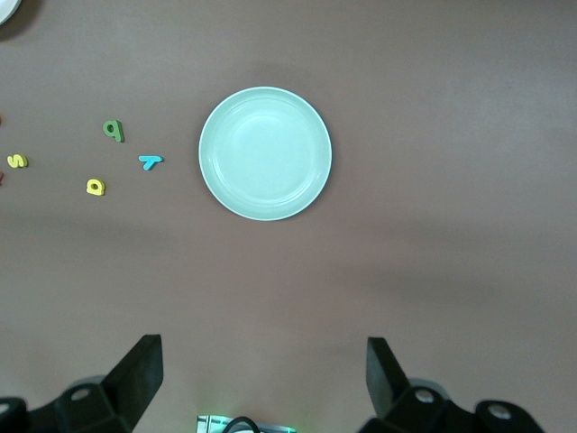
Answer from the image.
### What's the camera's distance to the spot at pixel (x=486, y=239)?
~0.568 m.

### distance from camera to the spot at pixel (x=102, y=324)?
~0.630 m.

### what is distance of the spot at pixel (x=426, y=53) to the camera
~0.503 m.

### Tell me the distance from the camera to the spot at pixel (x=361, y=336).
~0.619 m.

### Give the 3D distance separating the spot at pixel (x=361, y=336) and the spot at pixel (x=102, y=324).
~0.469 m.

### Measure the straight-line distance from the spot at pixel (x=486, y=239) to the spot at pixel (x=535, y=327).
~0.192 m.

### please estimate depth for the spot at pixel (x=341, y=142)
~0.538 m.

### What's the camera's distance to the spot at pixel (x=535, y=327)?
~0.604 m.

